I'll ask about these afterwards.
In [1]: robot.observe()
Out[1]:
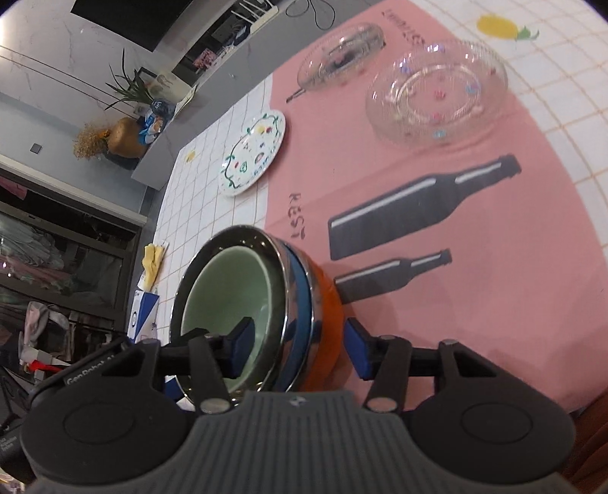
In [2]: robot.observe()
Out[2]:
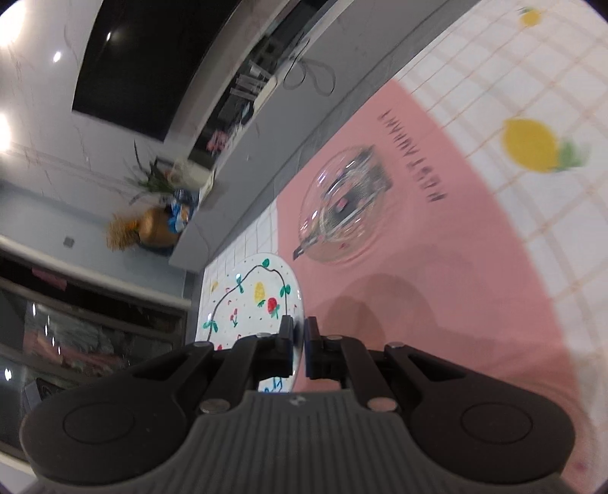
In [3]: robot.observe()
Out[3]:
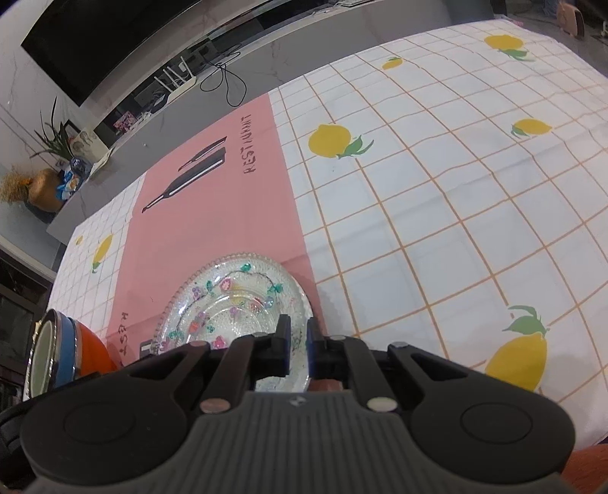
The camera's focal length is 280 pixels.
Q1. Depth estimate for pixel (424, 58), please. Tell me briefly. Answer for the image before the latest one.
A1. About 11.0 inches from the camera.

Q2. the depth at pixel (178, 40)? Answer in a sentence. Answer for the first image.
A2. Its depth is about 48.5 inches.

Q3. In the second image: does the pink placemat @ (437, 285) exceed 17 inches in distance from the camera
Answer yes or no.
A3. no

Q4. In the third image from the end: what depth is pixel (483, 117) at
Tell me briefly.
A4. Maybe 7.0 inches.

